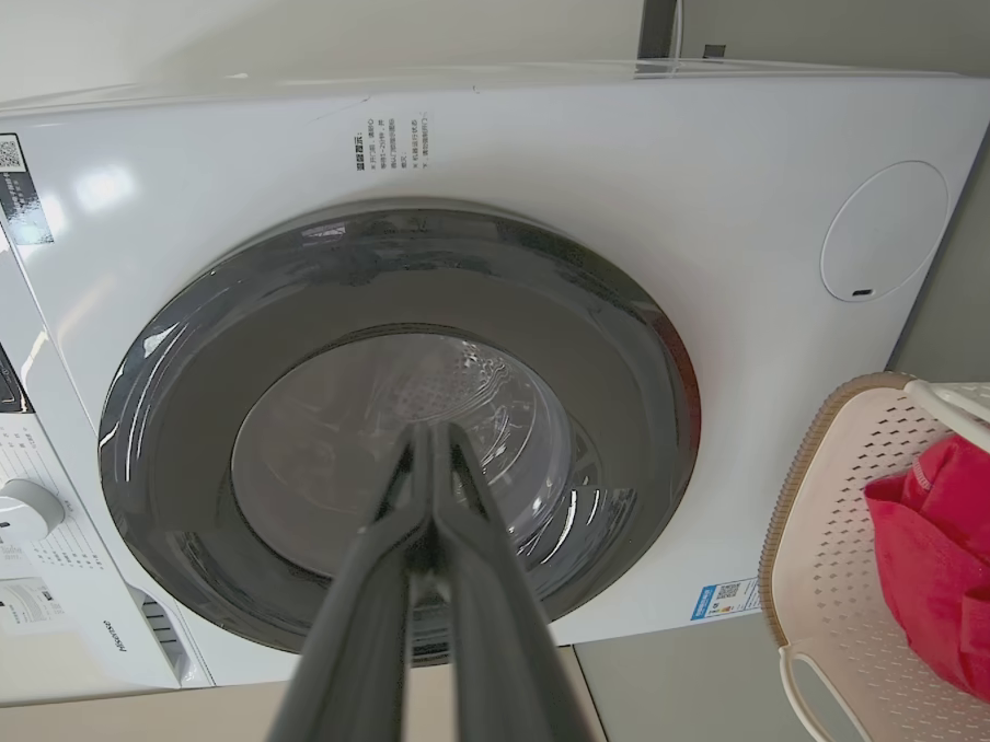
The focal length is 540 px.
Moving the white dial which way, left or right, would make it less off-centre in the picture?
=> right
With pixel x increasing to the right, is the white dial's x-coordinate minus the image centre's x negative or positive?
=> negative
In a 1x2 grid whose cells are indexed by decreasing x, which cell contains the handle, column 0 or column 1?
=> column 0
